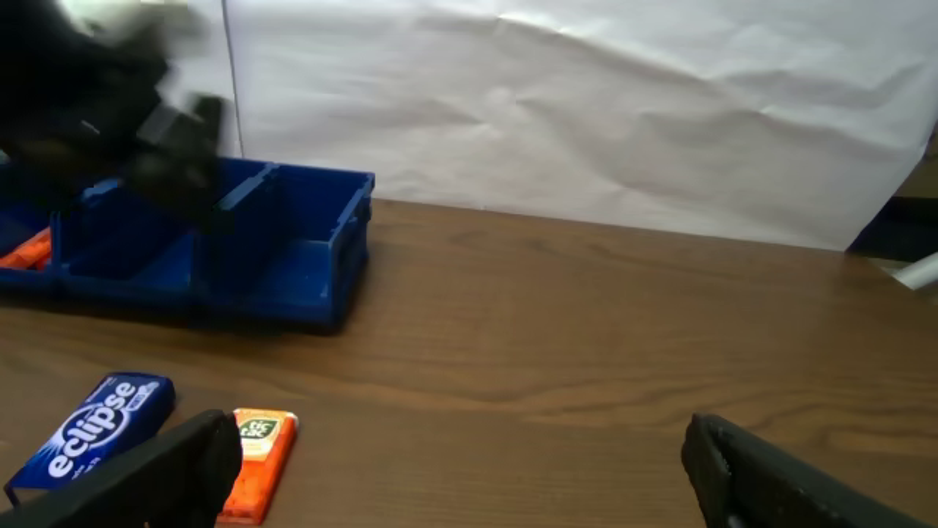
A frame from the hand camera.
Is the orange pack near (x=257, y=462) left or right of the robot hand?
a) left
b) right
a)
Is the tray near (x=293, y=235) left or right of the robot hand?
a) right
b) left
b)
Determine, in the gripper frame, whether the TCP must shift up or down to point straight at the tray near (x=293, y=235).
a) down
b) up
a)
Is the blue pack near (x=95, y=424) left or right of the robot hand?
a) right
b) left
b)
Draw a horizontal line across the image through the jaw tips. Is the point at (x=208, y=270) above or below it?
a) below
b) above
b)
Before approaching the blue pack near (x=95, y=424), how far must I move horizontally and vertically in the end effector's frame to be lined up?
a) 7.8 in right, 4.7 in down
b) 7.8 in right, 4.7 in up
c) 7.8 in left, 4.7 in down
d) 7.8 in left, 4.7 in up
c)
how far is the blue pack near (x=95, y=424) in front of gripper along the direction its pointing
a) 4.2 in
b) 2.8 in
a)
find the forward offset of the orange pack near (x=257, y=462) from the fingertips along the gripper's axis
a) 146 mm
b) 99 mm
b)
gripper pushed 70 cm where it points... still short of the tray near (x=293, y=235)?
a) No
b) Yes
a)
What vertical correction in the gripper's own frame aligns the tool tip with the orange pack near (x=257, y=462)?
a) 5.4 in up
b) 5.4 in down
b)
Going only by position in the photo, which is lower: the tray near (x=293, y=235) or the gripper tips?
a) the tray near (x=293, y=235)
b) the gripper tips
b)
